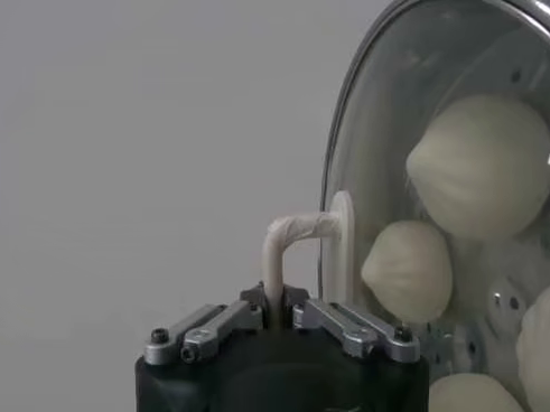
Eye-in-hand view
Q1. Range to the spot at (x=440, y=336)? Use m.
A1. 0.28m.

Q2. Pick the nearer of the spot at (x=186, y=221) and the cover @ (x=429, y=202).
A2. The cover @ (x=429, y=202).

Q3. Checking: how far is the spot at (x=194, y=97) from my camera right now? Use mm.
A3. 497mm.

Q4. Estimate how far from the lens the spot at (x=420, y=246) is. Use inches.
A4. 10in.

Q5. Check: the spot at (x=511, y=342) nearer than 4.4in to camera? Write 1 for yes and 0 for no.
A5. 0

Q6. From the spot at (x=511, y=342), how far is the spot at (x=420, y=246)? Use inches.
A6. 3in.

